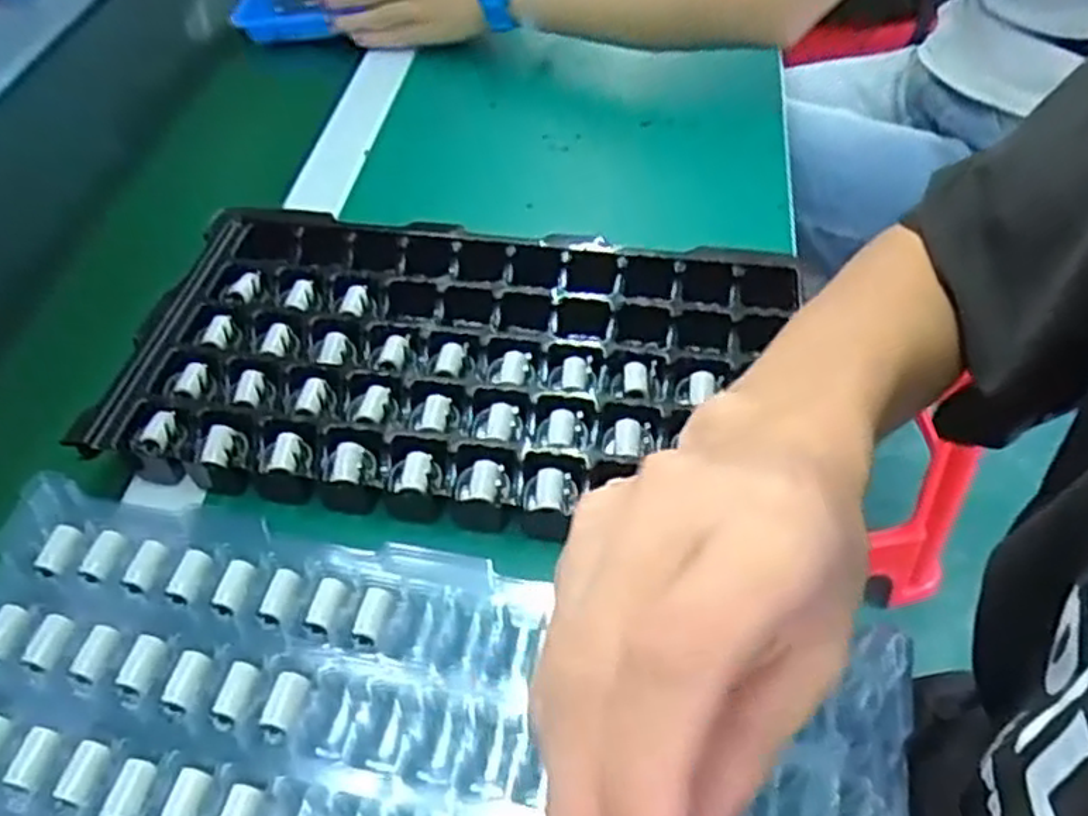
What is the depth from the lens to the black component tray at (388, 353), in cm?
48.0
